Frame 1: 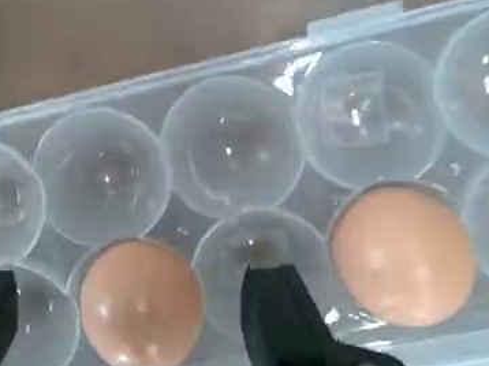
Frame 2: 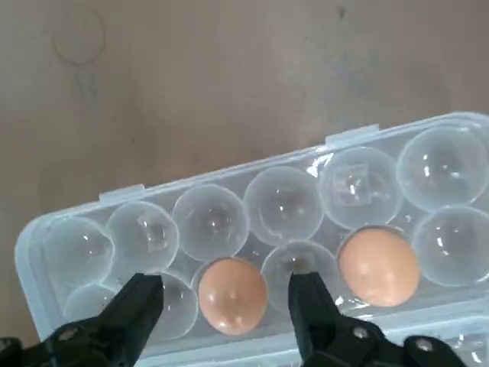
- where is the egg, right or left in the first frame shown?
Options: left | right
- right
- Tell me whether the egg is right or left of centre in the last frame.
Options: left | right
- right
